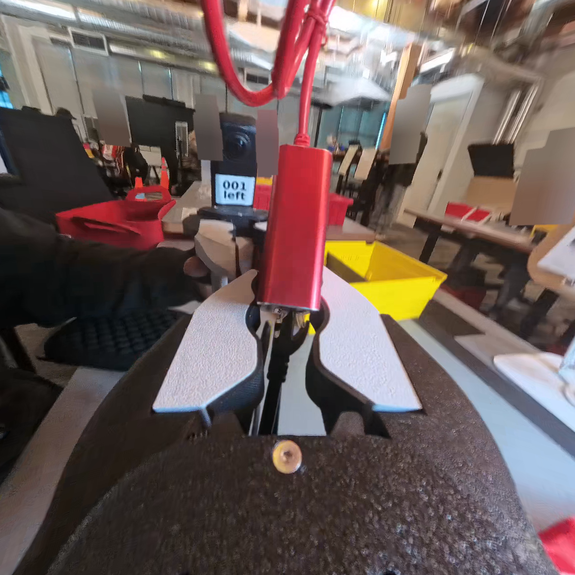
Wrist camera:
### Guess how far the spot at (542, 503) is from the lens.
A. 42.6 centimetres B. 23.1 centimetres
B.

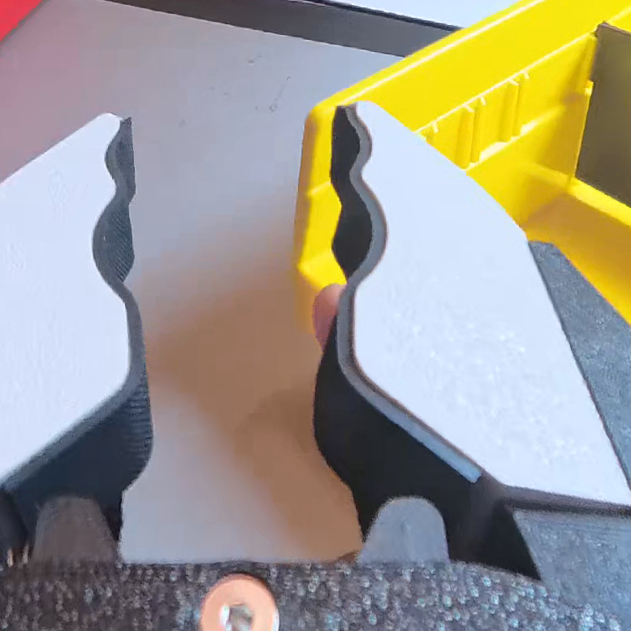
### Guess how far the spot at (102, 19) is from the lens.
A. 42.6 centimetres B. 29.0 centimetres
A.

